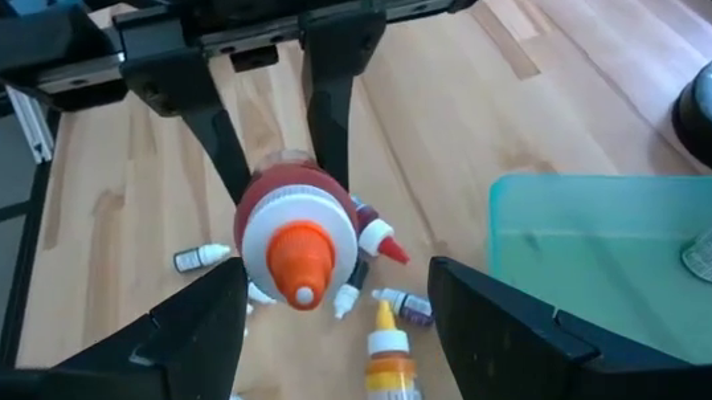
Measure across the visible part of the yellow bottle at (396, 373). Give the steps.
Actual size ≈ 3.1 cm
Edge pixels: (366, 375), (415, 373)
Apparent size = √((415 − 366)² + (375 − 373)²) = 49 px
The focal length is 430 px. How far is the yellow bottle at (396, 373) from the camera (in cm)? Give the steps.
Depth = focal length × actual size ÷ apparent size = 430 × 3.1 ÷ 49 = 27.2 cm
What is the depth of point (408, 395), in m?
0.268
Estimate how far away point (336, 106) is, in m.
0.162
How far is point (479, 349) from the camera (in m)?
0.085
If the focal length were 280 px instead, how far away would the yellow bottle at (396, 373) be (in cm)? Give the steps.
Depth = focal length × actual size ÷ apparent size = 280 × 3.1 ÷ 49 = 17.7 cm
